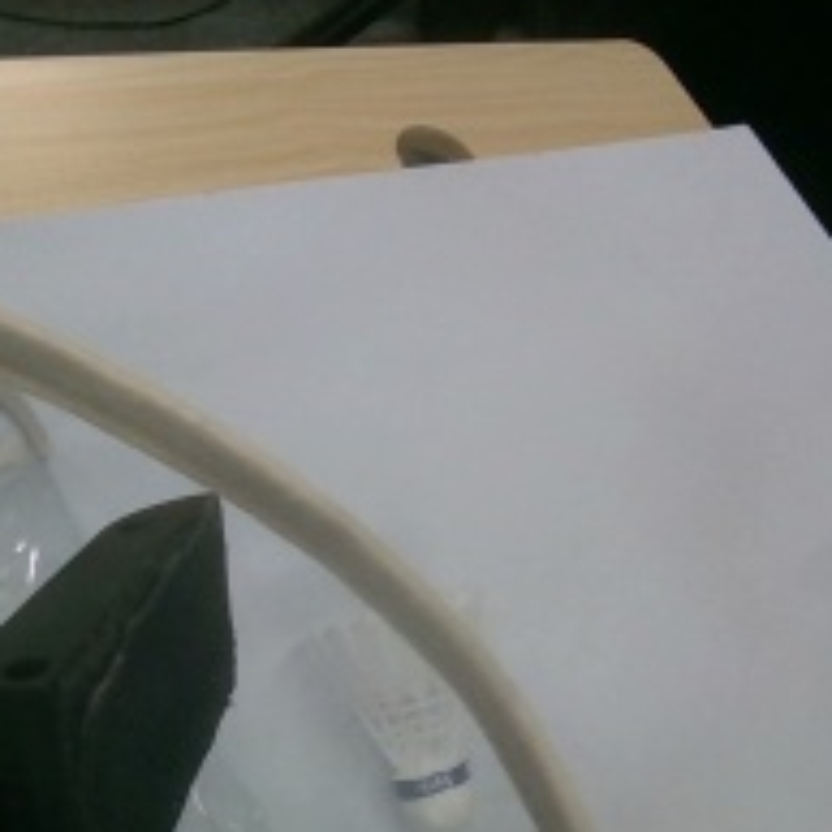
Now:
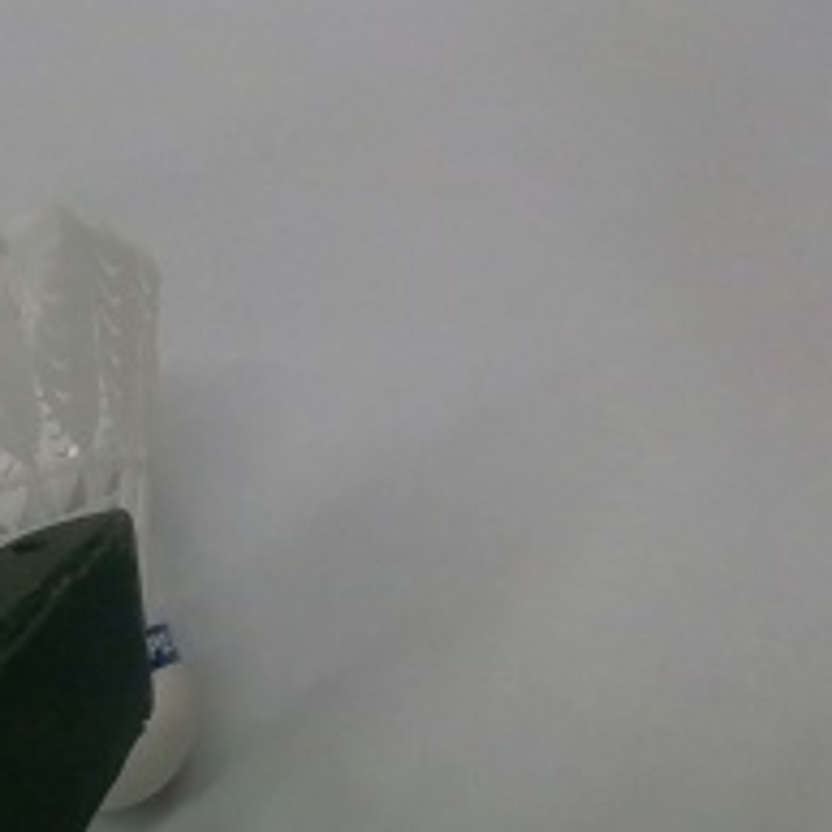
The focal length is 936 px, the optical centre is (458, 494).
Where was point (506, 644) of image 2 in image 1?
[591, 774]
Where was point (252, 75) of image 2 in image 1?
[476, 424]
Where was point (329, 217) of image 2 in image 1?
[514, 520]
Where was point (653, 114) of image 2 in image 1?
[685, 452]
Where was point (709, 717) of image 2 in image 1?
[681, 822]
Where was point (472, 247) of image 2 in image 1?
[584, 543]
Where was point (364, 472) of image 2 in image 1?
[530, 675]
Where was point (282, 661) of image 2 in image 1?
[493, 772]
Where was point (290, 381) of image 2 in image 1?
[496, 621]
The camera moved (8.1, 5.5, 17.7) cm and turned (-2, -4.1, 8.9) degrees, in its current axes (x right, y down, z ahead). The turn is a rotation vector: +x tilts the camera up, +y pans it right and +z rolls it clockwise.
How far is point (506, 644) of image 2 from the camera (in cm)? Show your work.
Match in image 1: (591, 774)
Lens distortion: small
Corrected for the turn = (591, 774) rotated by (2, 4.1, -8.9) degrees = (698, 713)
Parallax in x = 698 - 506 = 192 px
Pixels from centre = 698 - 458 = 240 px
Depth = (focal length × move right - pixels from centre × move ahead) / parallax = (936 × 8.1 - 240 × 17.7) / 192 = (7581.6 - 4248) / 192 = 3333.6 / 192 = 17.4 cm
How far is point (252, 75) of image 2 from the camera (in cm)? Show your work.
Match in image 1: (476, 424)
Lens distortion: small
Corrected for the turn = (476, 424) rotated by (2, 4.1, -8.9) degrees = (529, 384)
Parallax in y = 384 - 75 = 309 px
Pixels from centre = 384 - 494 = -110 px
Depth = (focal length × move down - pixels from centre × move ahead) / parallax = (936 × 5.5 - (-110) × 17.7) / 309 = (5148 - (-1947)) / 309 = 7095 / 309 = 23.0 cm
